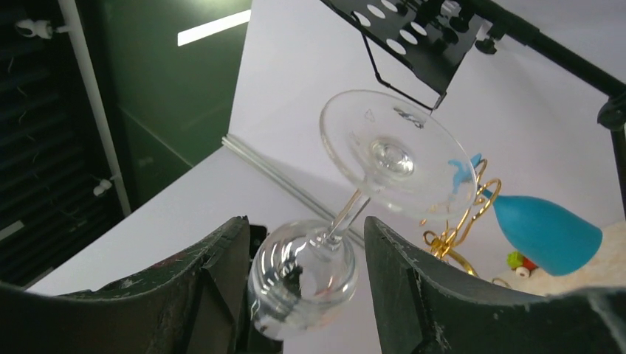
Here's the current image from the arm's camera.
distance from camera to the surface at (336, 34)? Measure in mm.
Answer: Close to 711 millimeters.
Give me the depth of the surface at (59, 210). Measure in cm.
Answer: 221.4 centimeters, roughly.
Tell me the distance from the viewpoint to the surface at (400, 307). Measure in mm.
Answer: Close to 90 millimeters.
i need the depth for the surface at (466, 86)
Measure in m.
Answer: Depth: 0.635 meters.
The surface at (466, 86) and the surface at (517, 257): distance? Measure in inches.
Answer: I'd say 17.1 inches.
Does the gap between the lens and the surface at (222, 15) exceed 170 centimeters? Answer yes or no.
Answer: No.
